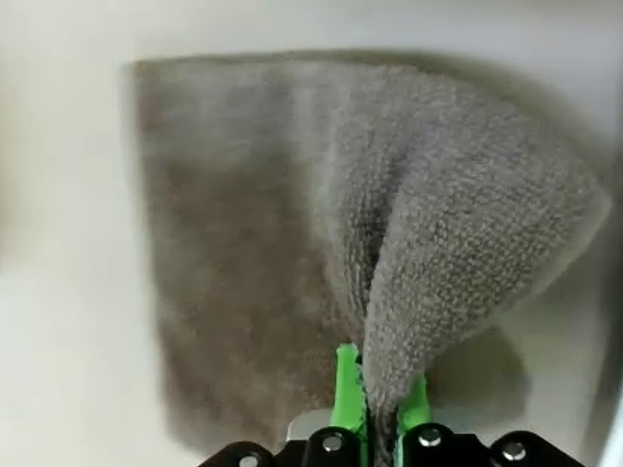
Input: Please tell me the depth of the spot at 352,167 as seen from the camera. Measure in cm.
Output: The camera is 14.7 centimetres from the spot at 352,167.
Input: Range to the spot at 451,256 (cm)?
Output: It's 12.6 centimetres away.
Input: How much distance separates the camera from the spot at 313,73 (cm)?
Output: I'd say 15.4 centimetres.
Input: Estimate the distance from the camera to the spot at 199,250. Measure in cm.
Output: Maybe 19.1 centimetres.
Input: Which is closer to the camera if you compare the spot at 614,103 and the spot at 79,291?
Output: The spot at 614,103 is in front.
